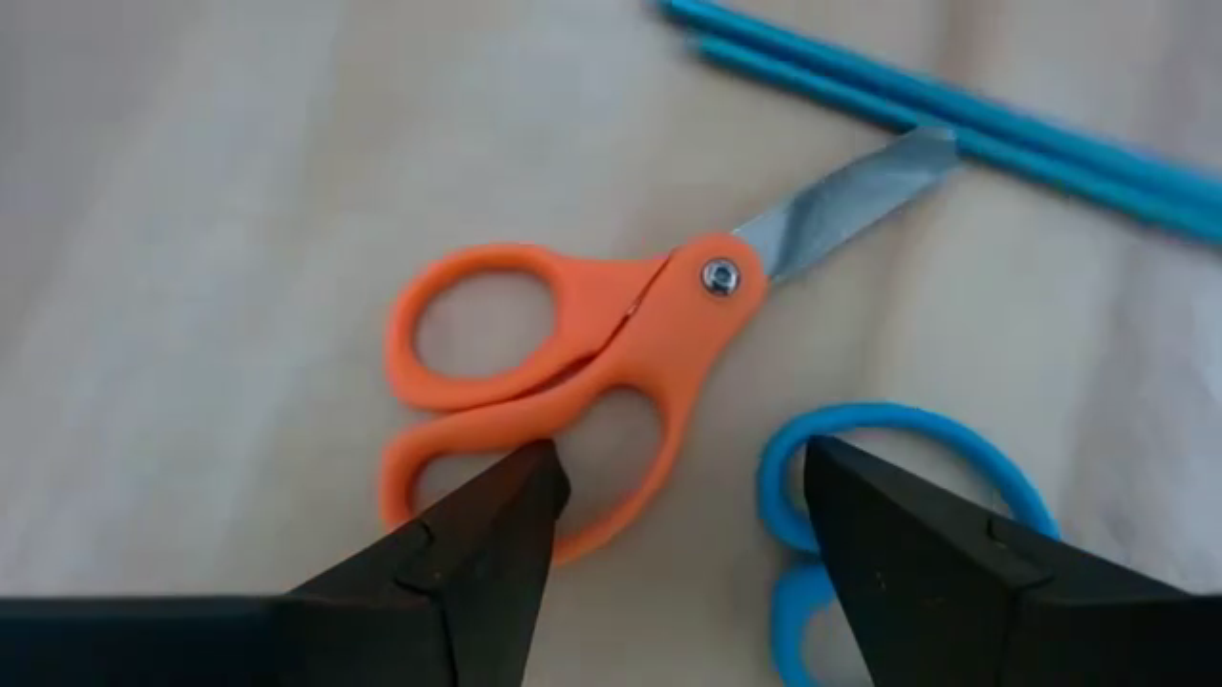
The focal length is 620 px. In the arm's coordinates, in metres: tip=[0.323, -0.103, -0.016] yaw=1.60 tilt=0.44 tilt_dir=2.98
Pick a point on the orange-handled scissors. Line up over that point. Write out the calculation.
Orange-handled scissors: pixel (652, 313)
Going straight down, the gripper lands at: (673, 457)
Gap right in the image ≈ -0.005 m
Gap up in the image ≈ 0.023 m
Image right, in the arm's axes = (cos(yaw), sin(yaw)) = (cos(1.60), sin(1.60)) = (-0.029, 1.000)
Image up, in the arm's axes = (-sin(yaw), cos(yaw)) = (-1.000, -0.029)
Move = gap right × image right + gap up × image up = -0.005 × (-0.029, 1.000) + 0.023 × (-1.000, -0.029) = (-0.023, -0.006) m
New position = tip + move = (0.323, -0.103) + (-0.023, -0.006) = (0.300, -0.109) m
Length of the move = √((-0.023)² + (-0.006)²) = 0.024 m
Lined up already (within 0.02 m)? 0.024 ≥ 0.02, so no
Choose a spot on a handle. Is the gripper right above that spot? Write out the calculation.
Handle: pixel (596, 287)
Going straight down, the gripper lands at: (673, 457)
Gap right in the image ≈ -0.013 m
Gap up in the image ≈ 0.028 m
Image right, in the arm's axes = (cos(yaw), sin(yaw)) = (cos(1.60), sin(1.60)) = (-0.029, 1.000)
Image up, in the arm's axes = (-sin(yaw), cos(yaw)) = (-1.000, -0.029)
Move = gap right × image right + gap up × image up = -0.013 × (-0.029, 1.000) + 0.028 × (-1.000, -0.029) = (-0.028, -0.014) m
New position = tip + move = (0.323, -0.103) + (-0.028, -0.014) = (0.295, -0.117) m
Length of the move = √((-0.028)² + (-0.014)²) = 0.031 m
Lined up (within 0.02 m)? 0.031 ≥ 0.02, so no
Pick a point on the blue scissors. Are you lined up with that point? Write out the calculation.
Blue scissors: pixel (804, 594)
Going straight down, the gripper lands at: (673, 457)
Gap right in the image ≈ 0.020 m
Gap up in the image ≈ -0.022 m
Image right, in the arm's axes = (cos(yaw), sin(yaw)) = (cos(1.60), sin(1.60)) = (-0.029, 1.000)
Image up, in the arm's axes = (-sin(yaw), cos(yaw)) = (-1.000, -0.029)
Move = gap right × image right + gap up × image up = 0.020 × (-0.029, 1.000) + (-0.022) × (-1.000, -0.029) = (0.021, 0.021) m
New position = tip + move = (0.323, -0.103) + (0.021, 0.021) = (0.344, -0.082) m
Length of the move = √(0.021² + 0.021²) = 0.030 m
Lined up (within 0.02 m)? 0.030 ≥ 0.02, so no
